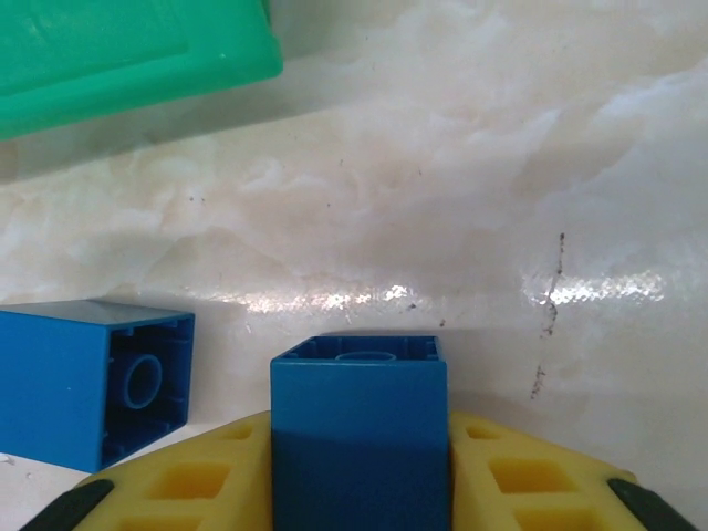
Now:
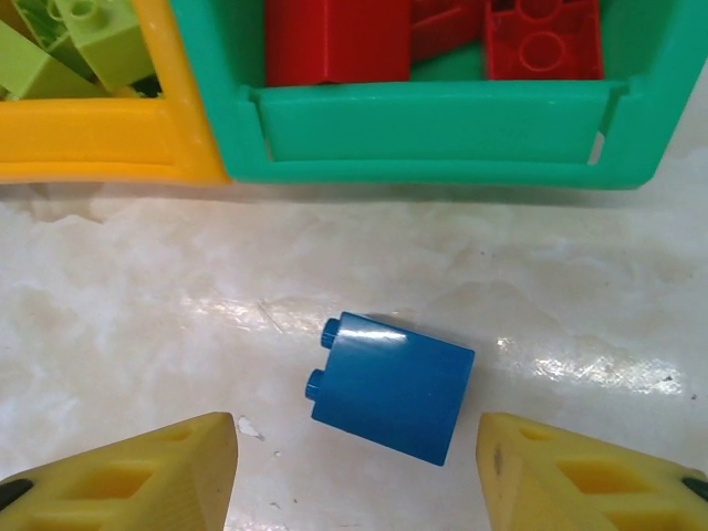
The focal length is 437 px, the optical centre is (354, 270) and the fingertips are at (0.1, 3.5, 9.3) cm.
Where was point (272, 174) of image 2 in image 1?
out of view
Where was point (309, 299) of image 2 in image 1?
[29, 294]
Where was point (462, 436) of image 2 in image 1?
[204, 419]
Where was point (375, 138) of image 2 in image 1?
out of view
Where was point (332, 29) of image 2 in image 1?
out of view
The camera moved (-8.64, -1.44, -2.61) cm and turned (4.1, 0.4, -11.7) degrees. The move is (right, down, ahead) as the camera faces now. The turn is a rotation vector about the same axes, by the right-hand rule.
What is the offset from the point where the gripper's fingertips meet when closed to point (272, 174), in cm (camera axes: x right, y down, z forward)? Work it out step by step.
Match in image 1: out of view, so can't triangulate
Depth ≈ 13.2 cm
Right of the camera = (x - centre x) * depth / focal length = (272 - 354) * 13.2 / 437 = -2.5 cm
Down from the camera = (y - centre y) * depth / focal length = (174 - 270) * 13.2 / 437 = -2.9 cm
From the fingertips = (right, down, depth) - fingertips = (-2.5, -2.9, 13.2) - (0.1, 3.5, 9.3) = (-2.6, -6.4, 3.9) cm
Between the fingers? no
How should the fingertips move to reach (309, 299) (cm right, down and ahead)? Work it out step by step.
Match in image 1: (29, 294)
Lens distortion: small
With the camera's turn undone = (29, 294) rotated by (-4.1, -0.4, 11.7) degrees = (23, 258)
Shift in x = 23 - 309 = -286 px
Pixels from centre = 23 - 354 = -331 px
Depth = (focal length * move right - pixels from centre * move ahead) / shift = (437 * (-8.64) - (-331) * (-2.61)) / (-286) = (-3775.68 - 863.91) / (-286) = -4639.59 / (-286) = 16.2 cm
Right of the camera = (x - centre x) * depth / focal length = (309 - 354) * 16.2 / 437 = -1.7 cm
Down from the camera = (y - centre y) * depth / focal length = (299 - 270) * 16.2 / 437 = 1.1 cm
From the fingertips = (right, down, depth) - fingertips = (-1.7, 1.1, 16.2) - (0.1, 3.5, 9.3) = (-1.8, -2.4, 6.9) cm
Between the fingers? no
